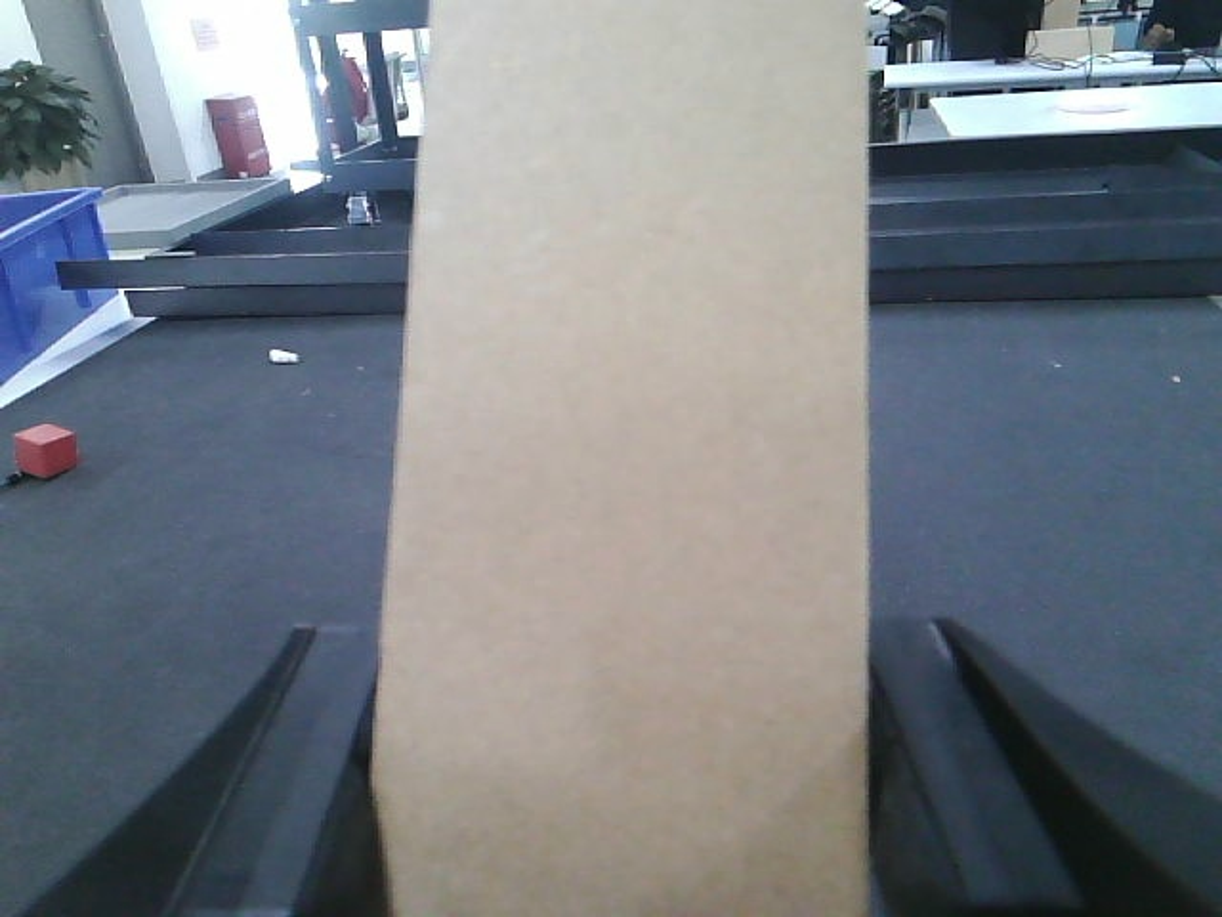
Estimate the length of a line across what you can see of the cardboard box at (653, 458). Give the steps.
True size ≈ 4.6 cm
Opposite edges: (396, 458), (867, 458)
Apparent size = 867 - 396 = 471 px
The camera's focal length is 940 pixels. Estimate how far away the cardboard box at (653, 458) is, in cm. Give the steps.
Distance from the camera = focal length · true size / apparent size = 940 · 4.6 / 471 = 9.2 cm
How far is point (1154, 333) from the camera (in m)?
0.917
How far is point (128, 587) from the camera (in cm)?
67.7
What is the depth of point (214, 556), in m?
0.705
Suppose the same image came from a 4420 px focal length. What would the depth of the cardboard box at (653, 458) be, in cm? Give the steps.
Distance from the camera = focal length · true size / apparent size = 4420 · 4.6 / 471 = 43.2 cm
